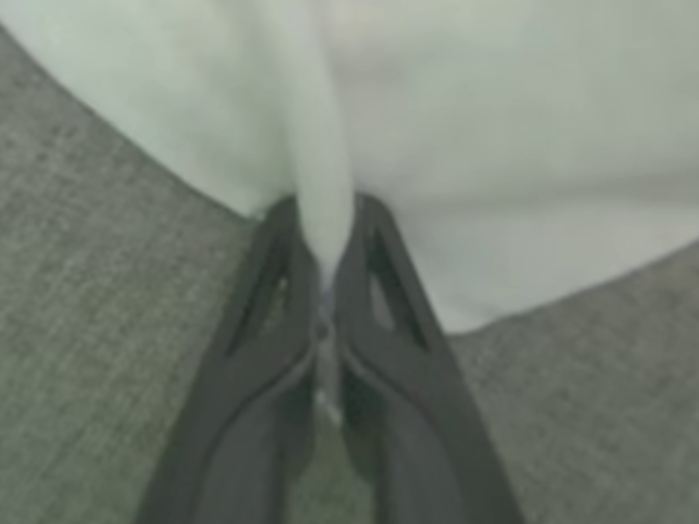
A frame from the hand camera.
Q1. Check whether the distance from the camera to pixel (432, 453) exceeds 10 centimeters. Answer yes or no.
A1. No

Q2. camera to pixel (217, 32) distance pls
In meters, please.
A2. Roughly 0.084 meters

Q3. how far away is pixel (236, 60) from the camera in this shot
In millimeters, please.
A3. Roughly 85 millimeters

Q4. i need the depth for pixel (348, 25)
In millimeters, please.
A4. Roughly 86 millimeters

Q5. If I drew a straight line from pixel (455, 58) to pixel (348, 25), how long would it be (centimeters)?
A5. Roughly 1.2 centimeters

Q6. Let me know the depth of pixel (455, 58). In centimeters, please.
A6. Roughly 8.8 centimeters

